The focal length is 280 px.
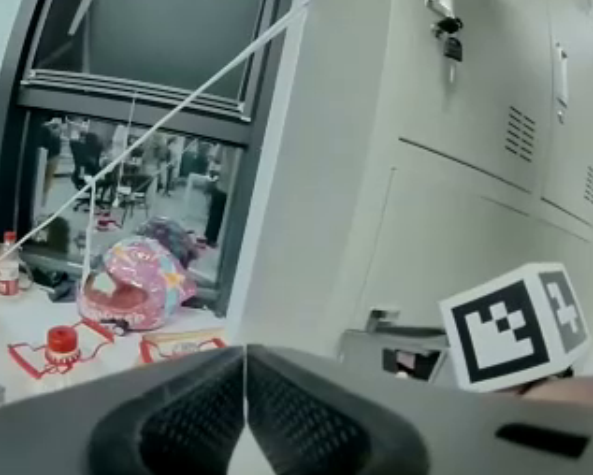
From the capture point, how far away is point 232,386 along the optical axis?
97mm

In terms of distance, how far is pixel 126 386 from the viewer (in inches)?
2.72

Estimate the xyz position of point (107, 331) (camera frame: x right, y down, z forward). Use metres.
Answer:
(-0.422, 0.230, 0.546)

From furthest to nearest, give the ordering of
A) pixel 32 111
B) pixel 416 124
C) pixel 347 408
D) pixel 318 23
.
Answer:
pixel 32 111
pixel 318 23
pixel 416 124
pixel 347 408

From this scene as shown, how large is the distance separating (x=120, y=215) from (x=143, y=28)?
2.494ft

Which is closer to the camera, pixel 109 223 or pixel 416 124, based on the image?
pixel 416 124

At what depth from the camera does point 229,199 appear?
42.13 inches

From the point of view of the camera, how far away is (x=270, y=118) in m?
0.878

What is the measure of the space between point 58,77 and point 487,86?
45.80 inches

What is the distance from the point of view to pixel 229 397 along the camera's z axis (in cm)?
9.4

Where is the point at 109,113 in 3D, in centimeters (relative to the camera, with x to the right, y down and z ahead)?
(-61.4, -41.4, 75.2)

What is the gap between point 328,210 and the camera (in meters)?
0.349

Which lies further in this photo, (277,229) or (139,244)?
(139,244)

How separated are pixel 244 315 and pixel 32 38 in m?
1.198

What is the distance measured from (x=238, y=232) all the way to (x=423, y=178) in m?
0.761

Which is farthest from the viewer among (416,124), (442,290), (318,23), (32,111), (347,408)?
(32,111)

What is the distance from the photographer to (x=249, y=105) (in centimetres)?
87.9

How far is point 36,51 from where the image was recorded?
60.6 cm

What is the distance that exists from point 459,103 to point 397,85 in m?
0.090

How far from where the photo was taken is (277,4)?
0.838m

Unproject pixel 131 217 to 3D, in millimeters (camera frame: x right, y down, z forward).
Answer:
(-664, -72, 1018)

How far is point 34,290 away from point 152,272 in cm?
47.6
